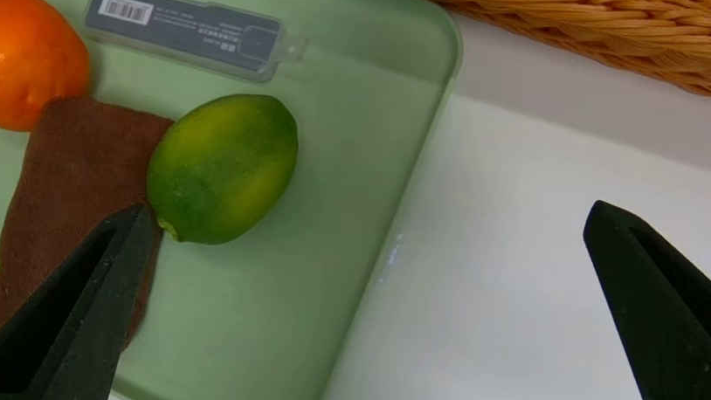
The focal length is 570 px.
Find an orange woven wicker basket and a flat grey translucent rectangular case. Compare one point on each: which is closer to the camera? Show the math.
Orange woven wicker basket: at (628, 5), depth ≈ 22.5 cm
Flat grey translucent rectangular case: at (189, 31), depth ≈ 33.4 cm
Compare the depths: 22.5 < 33.4
Closer: orange woven wicker basket
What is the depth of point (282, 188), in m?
0.29
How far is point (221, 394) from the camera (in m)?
0.31
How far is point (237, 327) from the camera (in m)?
0.31
